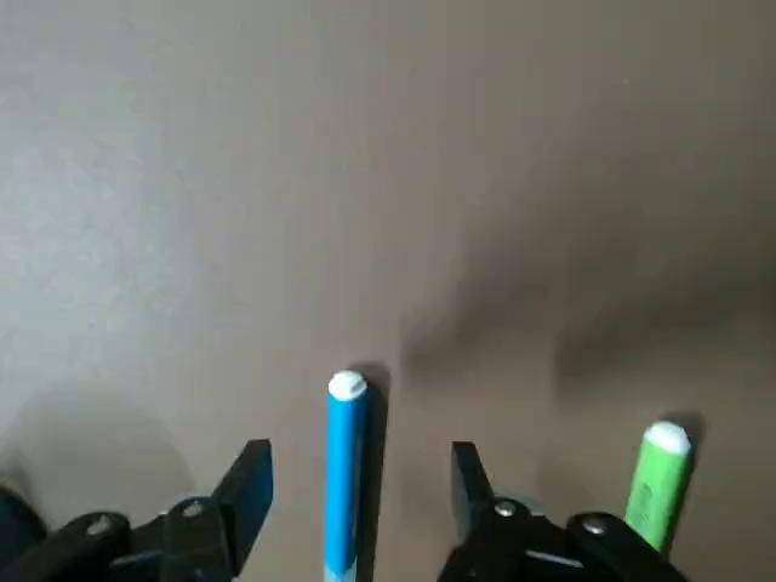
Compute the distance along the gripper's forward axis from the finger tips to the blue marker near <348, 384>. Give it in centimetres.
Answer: Close to 3.2 cm.
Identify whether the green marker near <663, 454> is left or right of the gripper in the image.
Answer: Right, I think.
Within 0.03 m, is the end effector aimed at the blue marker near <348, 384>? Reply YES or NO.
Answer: YES
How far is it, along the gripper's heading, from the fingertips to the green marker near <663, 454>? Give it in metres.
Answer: 0.024 m.
